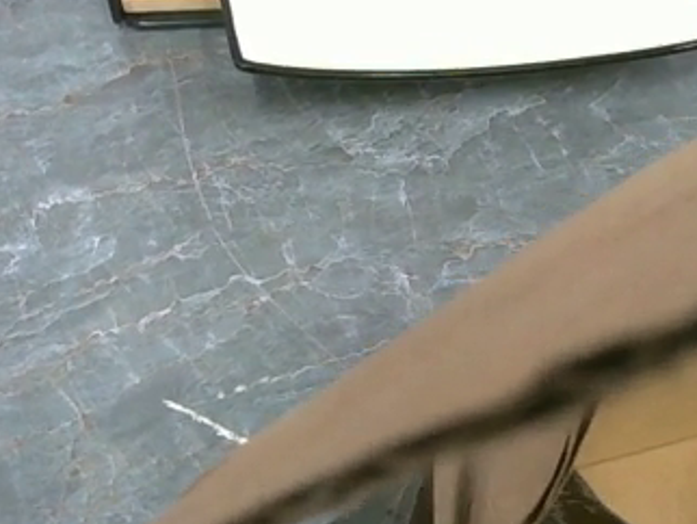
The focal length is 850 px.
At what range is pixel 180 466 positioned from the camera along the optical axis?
0.303m

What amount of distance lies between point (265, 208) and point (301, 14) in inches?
3.18

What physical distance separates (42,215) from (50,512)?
11.7 cm

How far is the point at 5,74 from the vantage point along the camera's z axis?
1.265 feet

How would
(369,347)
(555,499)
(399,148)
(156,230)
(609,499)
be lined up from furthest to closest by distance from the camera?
(399,148)
(156,230)
(369,347)
(609,499)
(555,499)

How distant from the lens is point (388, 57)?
355 millimetres

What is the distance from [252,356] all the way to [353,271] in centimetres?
5.3

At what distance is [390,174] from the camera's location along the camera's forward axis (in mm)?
368

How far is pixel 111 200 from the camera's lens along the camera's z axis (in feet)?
1.170

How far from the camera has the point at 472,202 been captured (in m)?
0.362

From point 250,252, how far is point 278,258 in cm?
1.1

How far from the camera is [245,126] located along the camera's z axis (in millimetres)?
377

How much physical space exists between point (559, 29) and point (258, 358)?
190 millimetres

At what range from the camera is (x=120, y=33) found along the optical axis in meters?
0.400

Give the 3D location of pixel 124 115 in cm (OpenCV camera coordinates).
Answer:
(-9.1, -5.9, 37.8)

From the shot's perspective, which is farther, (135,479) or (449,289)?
(449,289)

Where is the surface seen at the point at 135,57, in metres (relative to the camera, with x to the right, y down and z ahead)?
(-0.089, -0.086, 0.393)

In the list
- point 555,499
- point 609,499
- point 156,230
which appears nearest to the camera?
point 555,499

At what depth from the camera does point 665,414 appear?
0.923 ft

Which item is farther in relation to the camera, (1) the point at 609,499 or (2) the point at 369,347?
(2) the point at 369,347

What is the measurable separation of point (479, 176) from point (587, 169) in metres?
0.050

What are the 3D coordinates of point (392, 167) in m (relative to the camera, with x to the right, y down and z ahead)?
(0.020, -0.040, 0.370)

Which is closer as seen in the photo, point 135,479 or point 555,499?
point 555,499
